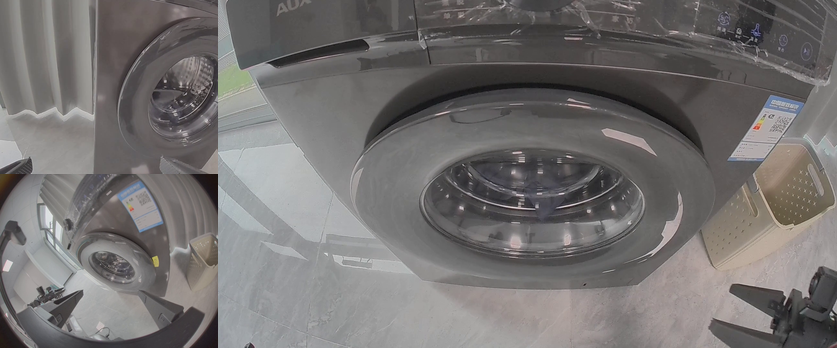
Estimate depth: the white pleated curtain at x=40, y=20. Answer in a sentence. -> Seen from the camera, the white pleated curtain at x=40, y=20 lies at a depth of 0.722 m.
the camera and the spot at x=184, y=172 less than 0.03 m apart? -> no
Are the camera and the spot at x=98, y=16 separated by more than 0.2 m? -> yes
